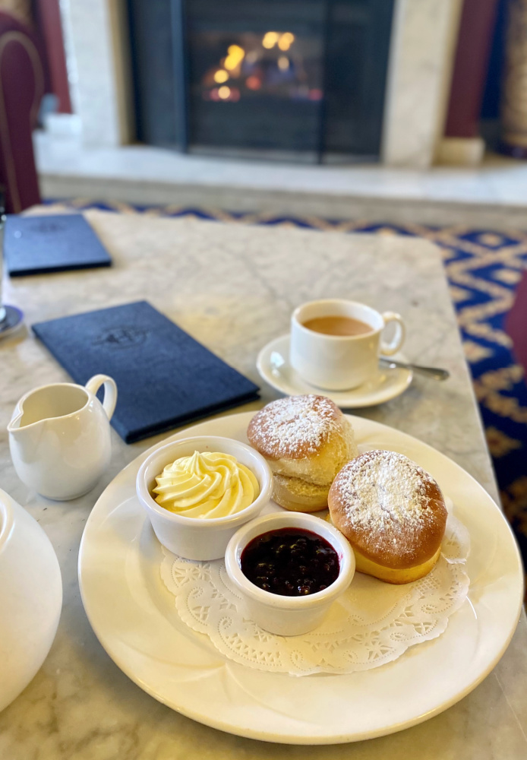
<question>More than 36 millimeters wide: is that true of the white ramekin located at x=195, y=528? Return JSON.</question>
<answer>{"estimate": true}</answer>
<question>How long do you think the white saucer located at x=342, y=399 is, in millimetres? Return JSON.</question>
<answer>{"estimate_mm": 128}</answer>
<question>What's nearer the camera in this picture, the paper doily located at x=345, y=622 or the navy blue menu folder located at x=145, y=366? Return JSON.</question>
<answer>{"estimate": "paper doily"}</answer>
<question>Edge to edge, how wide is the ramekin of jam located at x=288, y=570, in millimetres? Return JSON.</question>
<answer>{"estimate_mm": 75}</answer>
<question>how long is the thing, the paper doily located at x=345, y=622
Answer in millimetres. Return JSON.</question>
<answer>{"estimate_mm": 164}</answer>
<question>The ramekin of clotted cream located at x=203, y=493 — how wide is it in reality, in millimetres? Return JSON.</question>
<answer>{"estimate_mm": 81}</answer>
